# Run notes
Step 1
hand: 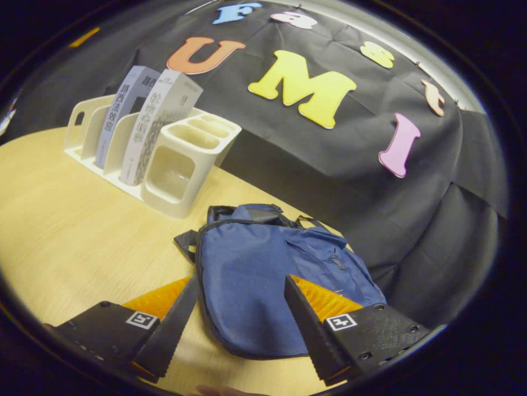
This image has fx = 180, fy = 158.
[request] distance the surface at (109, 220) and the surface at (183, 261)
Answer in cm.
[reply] 13.1 cm
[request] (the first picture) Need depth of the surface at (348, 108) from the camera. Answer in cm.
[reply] 56.1 cm
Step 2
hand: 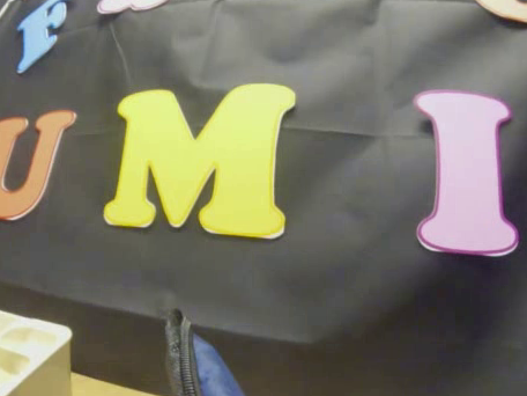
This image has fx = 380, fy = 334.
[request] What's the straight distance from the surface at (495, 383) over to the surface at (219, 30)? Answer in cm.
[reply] 89.3 cm
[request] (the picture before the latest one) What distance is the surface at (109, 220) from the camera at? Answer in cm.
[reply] 18.4 cm
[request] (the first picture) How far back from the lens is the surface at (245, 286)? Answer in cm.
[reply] 17.3 cm
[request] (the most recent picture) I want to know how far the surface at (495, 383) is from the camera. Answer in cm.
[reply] 45.1 cm
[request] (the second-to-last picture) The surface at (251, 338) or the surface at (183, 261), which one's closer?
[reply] the surface at (251, 338)
